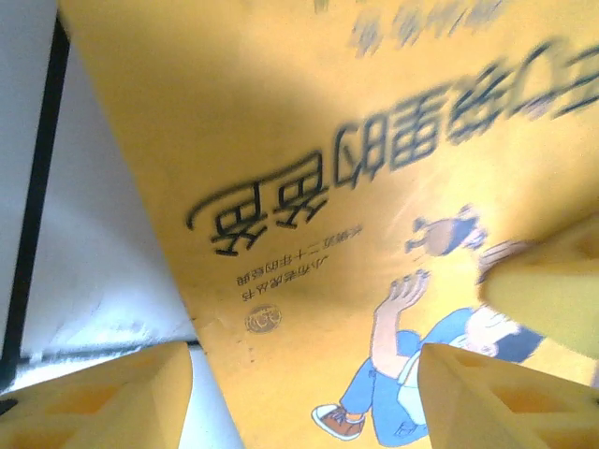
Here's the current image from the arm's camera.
please estimate depth for the point at 65,294
(in cm) No need to be exact. 10 cm
Say the depth of the point at 401,257. (in cm) No need to be exact. 11 cm
Give an estimate of the distance between the point at 340,294 and the point at 500,153. (in cm) No need to be exact. 6 cm
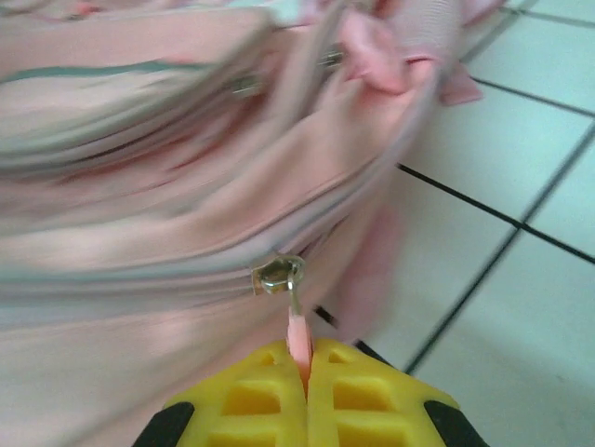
please estimate depth for the point at 516,43
(in cm) No need to be exact. 28 cm
Say the depth of the point at 592,227. (in cm) No need to be exact. 18 cm
Give an estimate of the distance between the point at 516,43 and the point at 422,70. (in cm) No need to be exact. 16 cm
